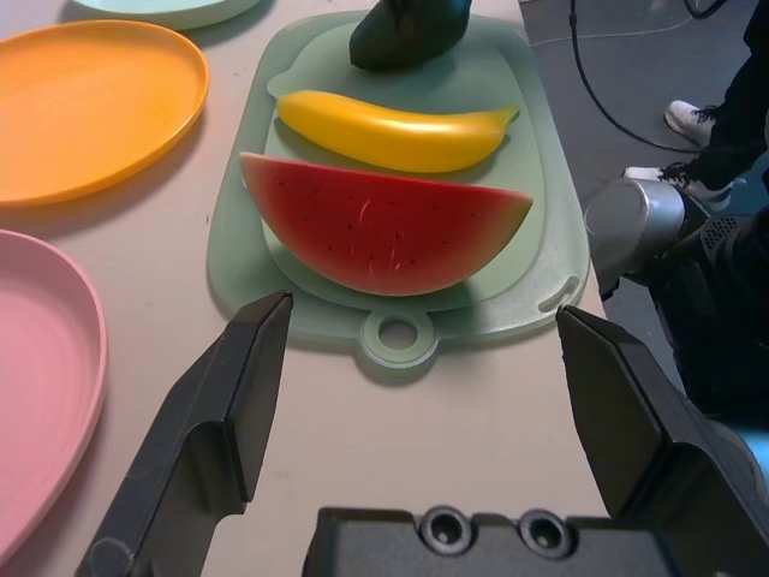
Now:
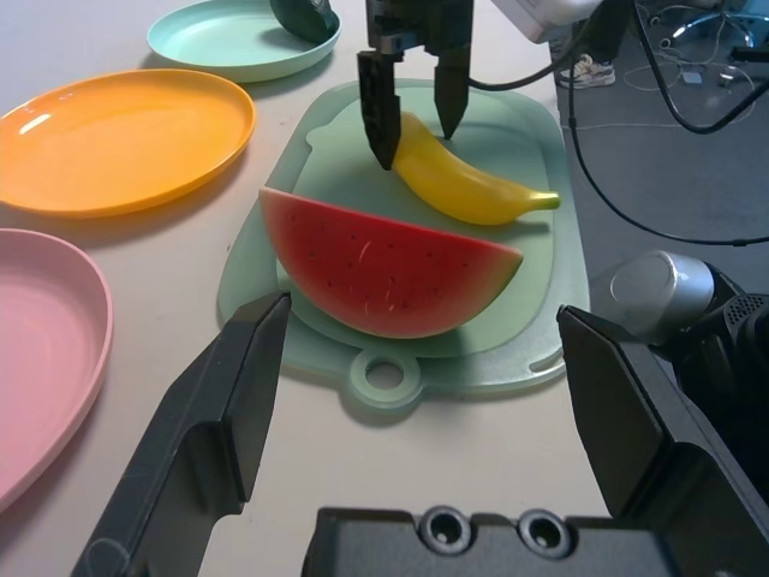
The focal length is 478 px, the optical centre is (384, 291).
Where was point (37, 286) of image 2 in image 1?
[8, 287]
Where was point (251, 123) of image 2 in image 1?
[205, 77]
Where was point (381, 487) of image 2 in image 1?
[412, 445]
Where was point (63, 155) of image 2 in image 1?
out of view
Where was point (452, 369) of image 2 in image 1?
[463, 319]
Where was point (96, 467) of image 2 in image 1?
[118, 466]
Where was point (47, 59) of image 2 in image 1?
out of view
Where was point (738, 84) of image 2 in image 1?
out of view
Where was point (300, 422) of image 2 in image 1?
[320, 392]
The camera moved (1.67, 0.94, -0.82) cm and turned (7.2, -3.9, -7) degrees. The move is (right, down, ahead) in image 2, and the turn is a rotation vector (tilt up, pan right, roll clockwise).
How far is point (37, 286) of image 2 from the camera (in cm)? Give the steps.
Match in image 1: (8, 287)
Lens distortion: small
Without the rotation = (8, 287) rotated by (-7.2, 3.9, 7) degrees = (57, 304)
Disparity in x = 57 - 37 = 20 px
Pixels from centre = 57 - 384 = -327 px
Depth = (focal length * move right - pixels from centre * move ahead) / disparity = (478 * 1.67 - (-327) * (-0.82)) / 20 = (798.26 - 268.14) / 20 = 530.12 / 20 = 26.5 cm
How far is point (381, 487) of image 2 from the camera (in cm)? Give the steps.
Match in image 1: (412, 445)
Lens distortion: small
Without the rotation = (412, 445) rotated by (-7.2, 3.9, 7) degrees = (423, 520)
Disparity in x = 423 - 381 = 42 px
Pixels from centre = 423 - 384 = 39 px
Depth = (focal length * move right - pixels from centre * move ahead) / disparity = (478 * 1.67 - 39 * (-0.82)) / 42 = (798.26 - (-31.98)) / 42 = 830.24 / 42 = 19.8 cm
